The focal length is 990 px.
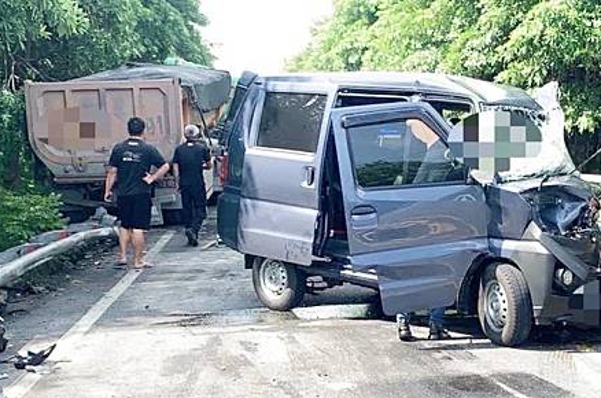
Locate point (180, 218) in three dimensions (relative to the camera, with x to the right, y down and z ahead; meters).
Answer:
(-2.11, 0.35, 17.32)

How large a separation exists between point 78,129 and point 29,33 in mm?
2975

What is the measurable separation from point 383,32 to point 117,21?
17.7 meters

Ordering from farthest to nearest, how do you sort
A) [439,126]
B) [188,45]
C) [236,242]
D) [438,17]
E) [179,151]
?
[188,45]
[438,17]
[179,151]
[236,242]
[439,126]

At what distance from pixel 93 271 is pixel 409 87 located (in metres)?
5.64

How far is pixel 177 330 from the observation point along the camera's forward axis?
872 centimetres

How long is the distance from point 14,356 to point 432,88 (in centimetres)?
420

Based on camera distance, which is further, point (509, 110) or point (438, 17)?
point (438, 17)

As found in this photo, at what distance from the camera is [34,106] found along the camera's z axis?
16.1 m

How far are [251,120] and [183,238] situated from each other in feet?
22.4

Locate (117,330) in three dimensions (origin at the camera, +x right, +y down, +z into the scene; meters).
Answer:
(-1.64, 1.17, 8.78)

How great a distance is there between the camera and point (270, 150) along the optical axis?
9333mm

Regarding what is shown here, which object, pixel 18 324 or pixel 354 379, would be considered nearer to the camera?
pixel 354 379

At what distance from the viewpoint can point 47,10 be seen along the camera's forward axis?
11.9 m

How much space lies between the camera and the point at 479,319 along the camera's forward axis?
8.27 metres

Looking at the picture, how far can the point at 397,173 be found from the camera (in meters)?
8.33

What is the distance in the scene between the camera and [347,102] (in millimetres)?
9423

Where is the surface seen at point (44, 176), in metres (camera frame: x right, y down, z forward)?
(-4.97, -0.44, 19.10)

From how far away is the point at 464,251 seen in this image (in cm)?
802

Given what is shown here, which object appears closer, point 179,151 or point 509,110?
point 509,110

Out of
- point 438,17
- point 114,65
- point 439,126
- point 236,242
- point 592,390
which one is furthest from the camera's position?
point 438,17

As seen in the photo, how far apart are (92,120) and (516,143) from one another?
972cm

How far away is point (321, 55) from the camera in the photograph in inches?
2890
